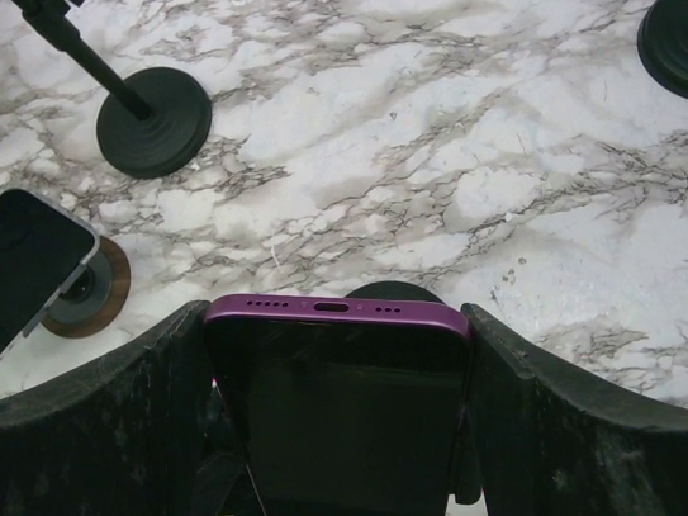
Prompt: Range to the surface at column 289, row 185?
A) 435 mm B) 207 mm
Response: A

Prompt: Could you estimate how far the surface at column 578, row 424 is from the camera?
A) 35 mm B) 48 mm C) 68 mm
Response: C

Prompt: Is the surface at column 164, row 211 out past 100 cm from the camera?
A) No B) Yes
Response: A

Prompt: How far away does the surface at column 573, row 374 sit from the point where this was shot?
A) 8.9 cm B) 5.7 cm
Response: A

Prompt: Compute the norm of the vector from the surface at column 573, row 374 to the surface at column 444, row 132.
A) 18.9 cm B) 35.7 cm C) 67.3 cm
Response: B

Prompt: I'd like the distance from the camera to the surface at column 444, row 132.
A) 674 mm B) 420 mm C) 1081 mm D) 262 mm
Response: B

